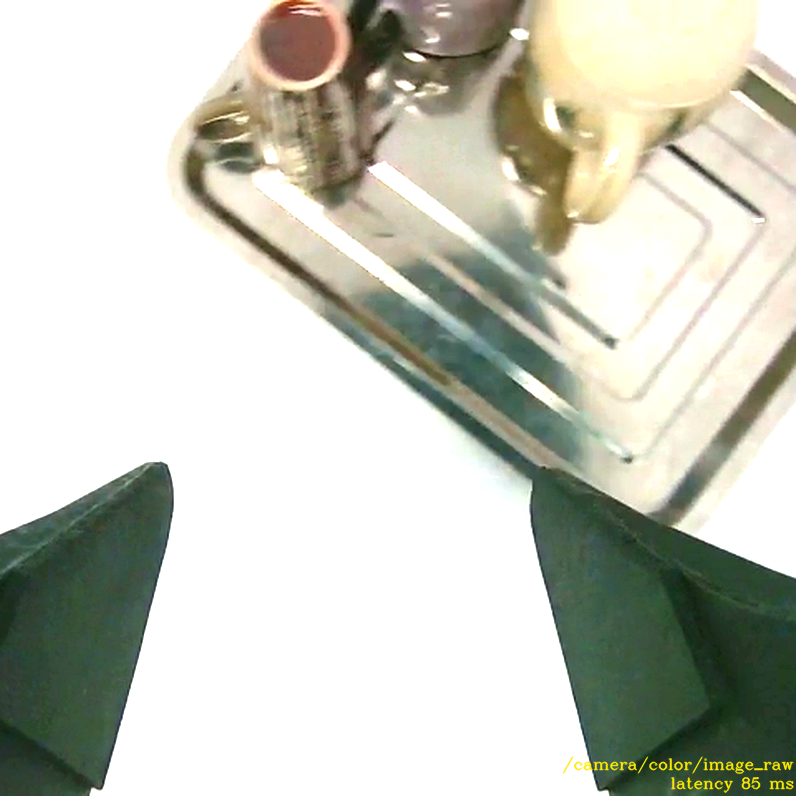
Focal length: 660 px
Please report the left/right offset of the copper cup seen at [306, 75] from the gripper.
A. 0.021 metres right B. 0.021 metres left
B.

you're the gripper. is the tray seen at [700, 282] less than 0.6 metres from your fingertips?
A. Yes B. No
A.

